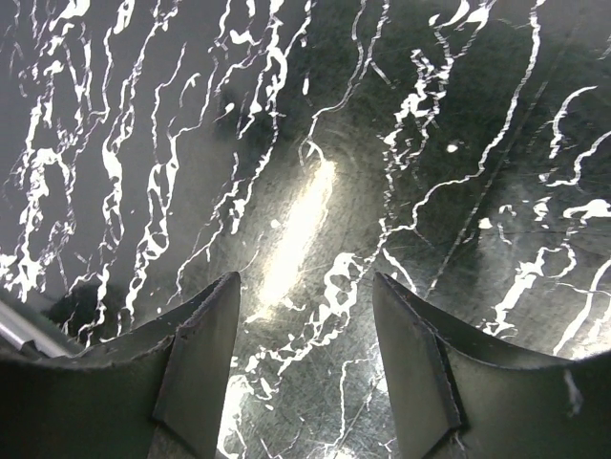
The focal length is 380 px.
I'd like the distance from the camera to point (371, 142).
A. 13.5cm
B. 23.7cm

B

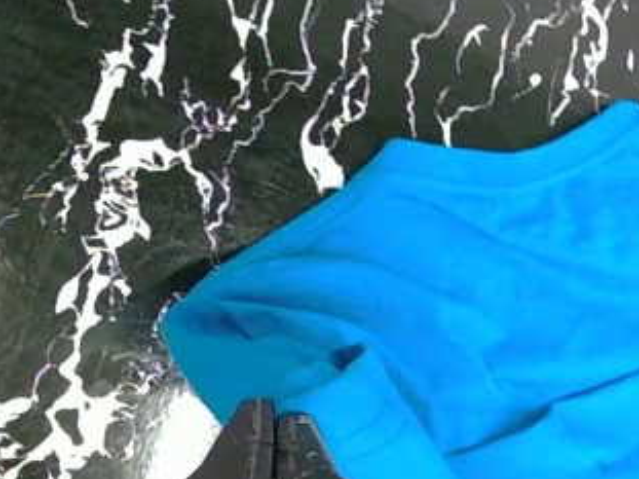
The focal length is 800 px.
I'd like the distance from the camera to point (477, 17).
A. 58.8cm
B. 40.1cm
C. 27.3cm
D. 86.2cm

B

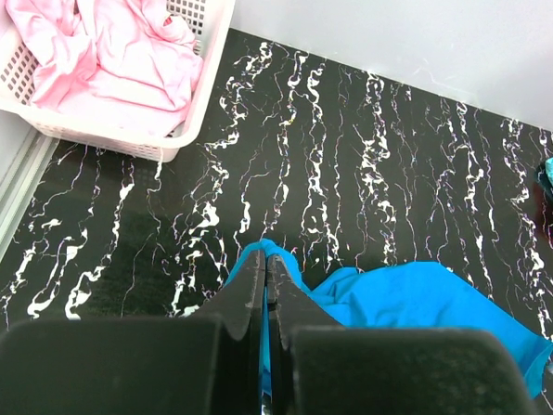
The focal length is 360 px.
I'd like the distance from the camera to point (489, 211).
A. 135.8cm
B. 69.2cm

B

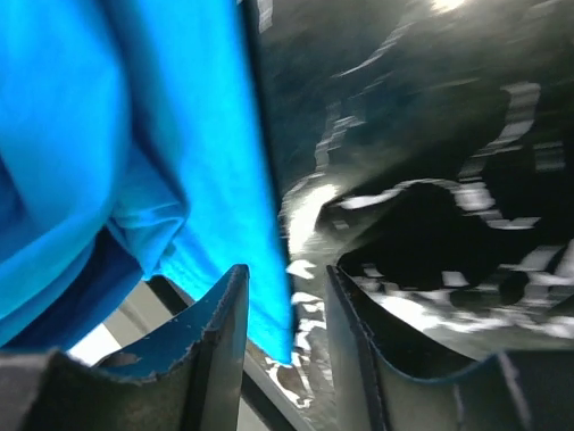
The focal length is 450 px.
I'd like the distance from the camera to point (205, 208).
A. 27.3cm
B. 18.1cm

B

